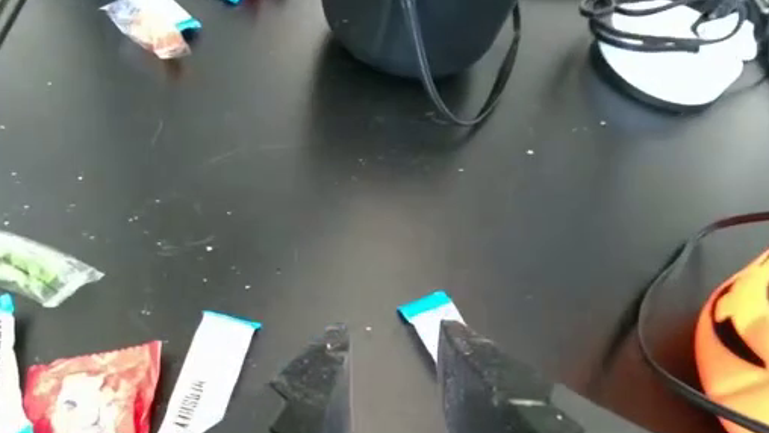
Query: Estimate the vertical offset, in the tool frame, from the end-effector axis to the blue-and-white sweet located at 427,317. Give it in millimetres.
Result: 78 down
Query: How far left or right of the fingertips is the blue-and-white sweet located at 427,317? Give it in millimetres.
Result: 37 right
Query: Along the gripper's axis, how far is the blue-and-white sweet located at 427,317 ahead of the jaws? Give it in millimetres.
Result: 171
